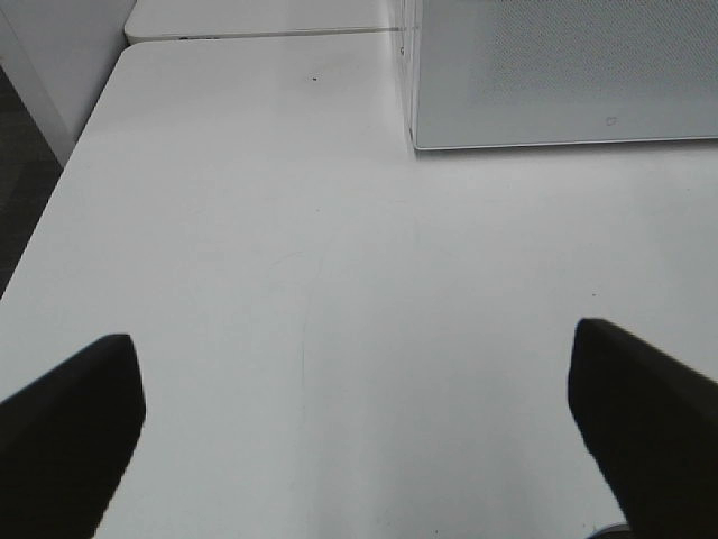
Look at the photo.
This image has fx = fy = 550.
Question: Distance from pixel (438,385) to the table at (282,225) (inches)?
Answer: 8.0 inches

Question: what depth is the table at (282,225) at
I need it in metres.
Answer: 0.498 metres

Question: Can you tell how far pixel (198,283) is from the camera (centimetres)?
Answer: 45.9 centimetres

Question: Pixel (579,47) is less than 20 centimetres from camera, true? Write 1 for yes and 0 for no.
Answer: 0

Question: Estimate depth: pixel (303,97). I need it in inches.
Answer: 24.6 inches

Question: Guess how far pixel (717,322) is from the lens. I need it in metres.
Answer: 0.413 metres

